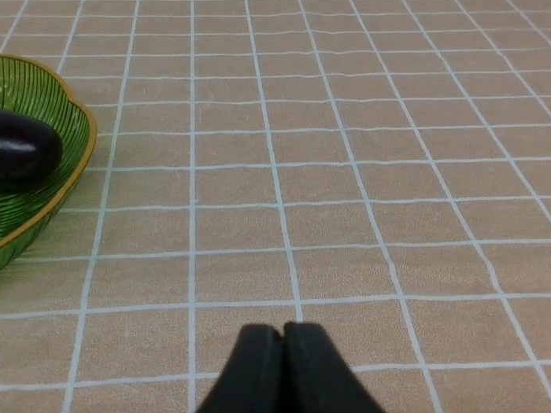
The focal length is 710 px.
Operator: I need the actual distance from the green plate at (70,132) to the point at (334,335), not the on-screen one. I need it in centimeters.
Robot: My estimate is 18.1 cm.
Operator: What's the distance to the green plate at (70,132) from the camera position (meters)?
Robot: Somewhere near 0.381 m.
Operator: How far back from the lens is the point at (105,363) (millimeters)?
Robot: It's roughly 292 mm from the lens.
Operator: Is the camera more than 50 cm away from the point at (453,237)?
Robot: no
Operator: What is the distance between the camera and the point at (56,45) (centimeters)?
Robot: 54.7 cm.
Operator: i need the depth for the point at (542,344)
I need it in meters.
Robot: Maybe 0.311 m.
